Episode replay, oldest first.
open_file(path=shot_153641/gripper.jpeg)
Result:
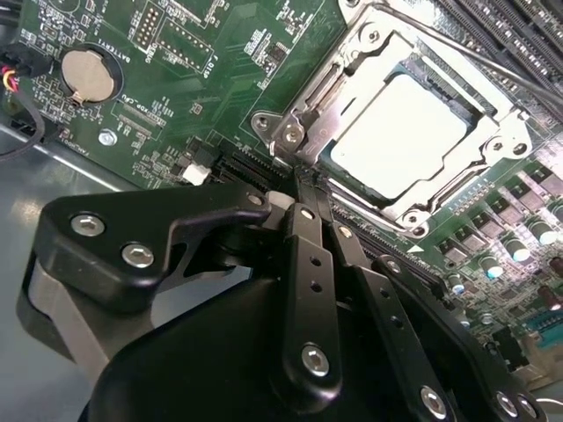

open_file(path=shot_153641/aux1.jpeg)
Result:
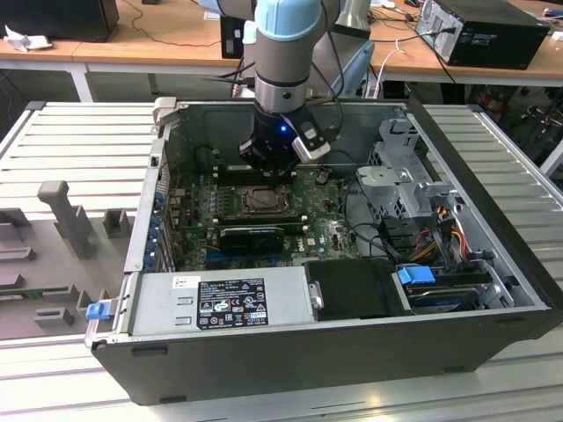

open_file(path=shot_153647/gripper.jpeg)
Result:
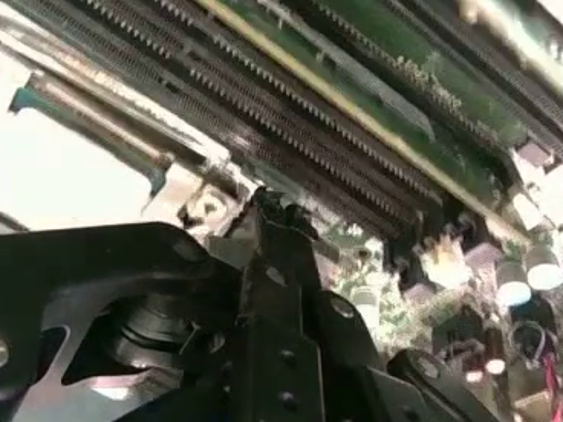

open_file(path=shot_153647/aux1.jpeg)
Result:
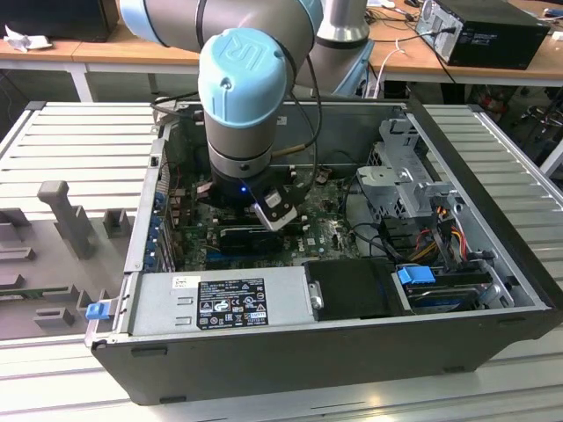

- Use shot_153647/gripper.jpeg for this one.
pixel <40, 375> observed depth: 3.4 in
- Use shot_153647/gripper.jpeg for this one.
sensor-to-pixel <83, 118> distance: 5.9 in
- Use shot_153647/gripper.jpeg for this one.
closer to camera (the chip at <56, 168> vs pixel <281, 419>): Pixel <281, 419>
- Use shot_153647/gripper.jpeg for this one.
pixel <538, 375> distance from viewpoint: 7.3 in
